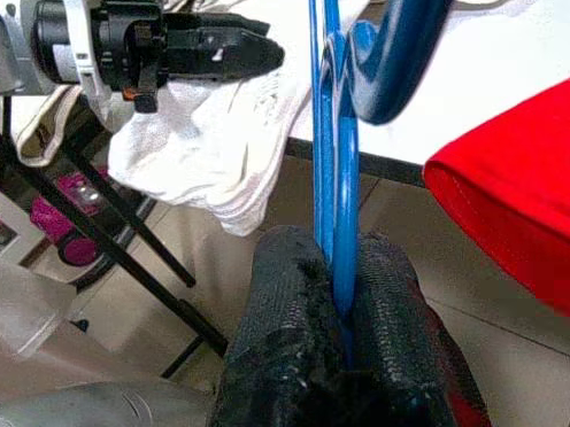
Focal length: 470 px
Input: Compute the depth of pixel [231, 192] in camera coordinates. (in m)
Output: 0.280
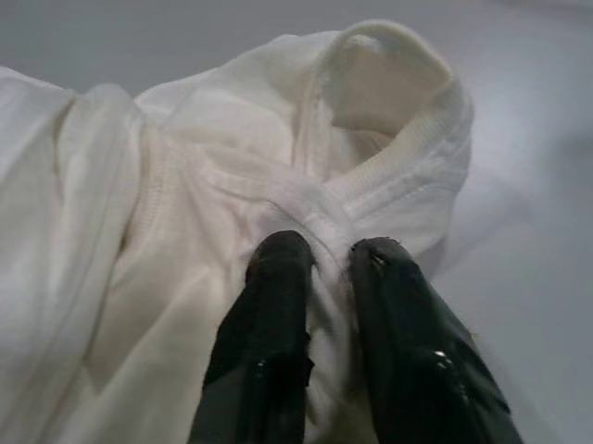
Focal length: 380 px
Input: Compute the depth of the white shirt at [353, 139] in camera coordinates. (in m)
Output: 0.123
